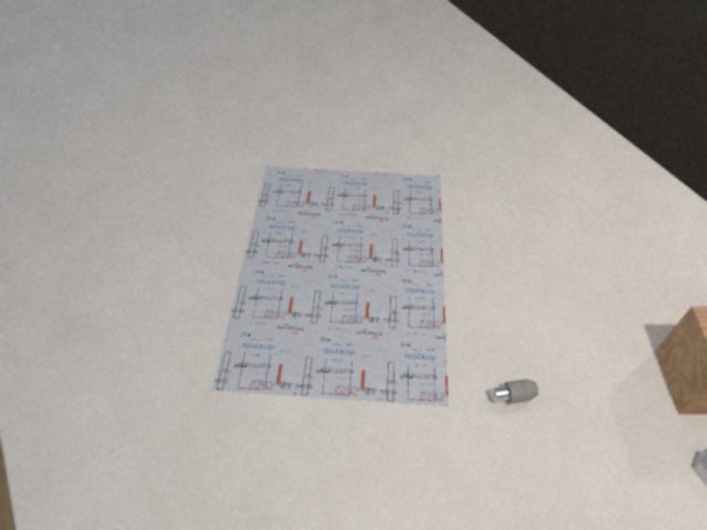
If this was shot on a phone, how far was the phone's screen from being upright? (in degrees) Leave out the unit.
51
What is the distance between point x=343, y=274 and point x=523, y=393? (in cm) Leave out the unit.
21
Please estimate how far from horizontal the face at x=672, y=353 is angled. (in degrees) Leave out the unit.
90
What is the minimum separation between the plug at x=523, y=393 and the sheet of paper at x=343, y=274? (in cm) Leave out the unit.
4
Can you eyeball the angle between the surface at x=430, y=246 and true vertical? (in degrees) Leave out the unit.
90
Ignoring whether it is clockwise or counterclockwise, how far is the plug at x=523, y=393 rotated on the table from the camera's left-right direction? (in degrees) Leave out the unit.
9
